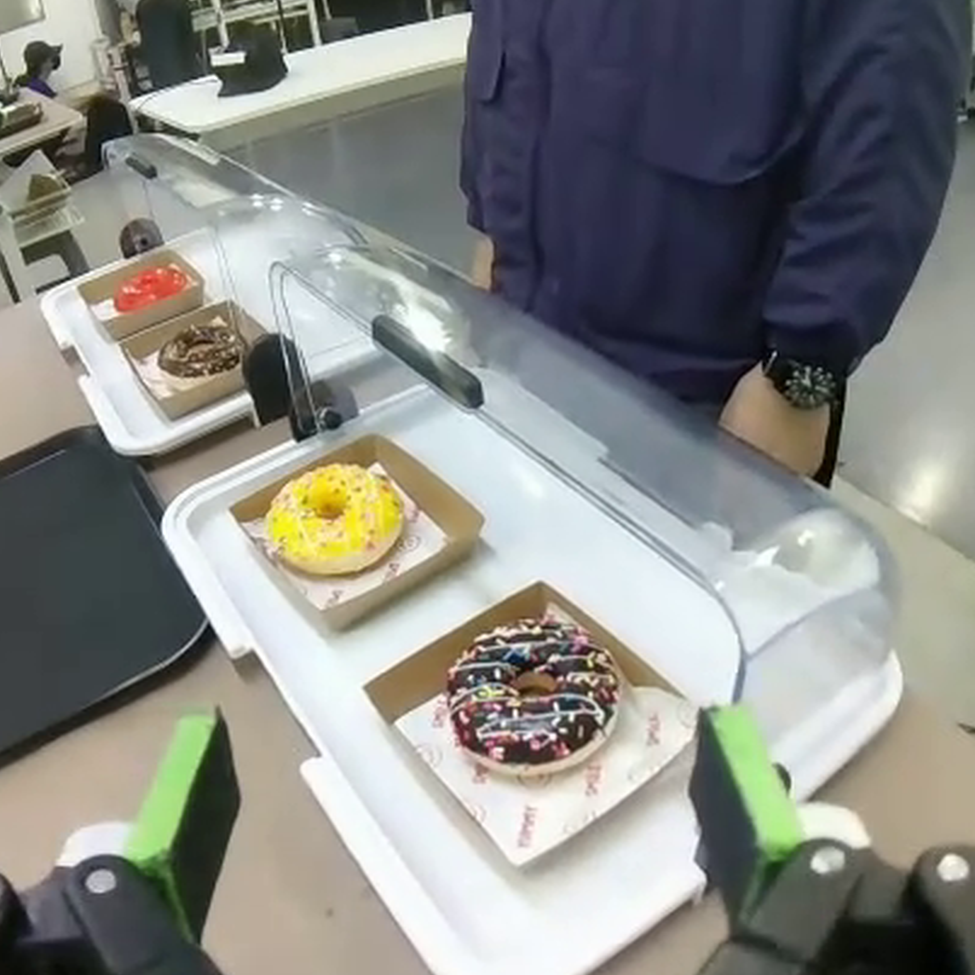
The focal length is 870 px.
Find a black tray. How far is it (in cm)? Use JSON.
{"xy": [32, 598], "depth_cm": 61.7}
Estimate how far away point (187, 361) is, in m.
0.81
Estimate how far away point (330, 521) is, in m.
0.59
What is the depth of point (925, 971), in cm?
8.0
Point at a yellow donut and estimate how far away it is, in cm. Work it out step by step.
Position in the image: (335, 518)
Endpoints: (267, 520), (402, 520)
Size in pixels = 402 - 267 = 135 px
Real size: about 9.5 cm
Distance = focal length * real size / size in pixels = 870 * 9.5 / 135 = 61.2 cm
